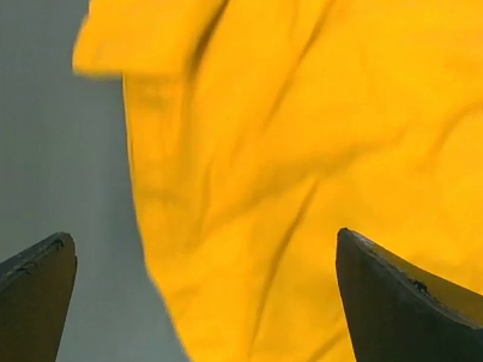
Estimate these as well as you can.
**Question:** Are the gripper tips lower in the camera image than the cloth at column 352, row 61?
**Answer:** yes

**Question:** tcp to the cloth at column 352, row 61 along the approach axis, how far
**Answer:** 164 mm

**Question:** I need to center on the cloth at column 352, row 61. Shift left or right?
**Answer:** right

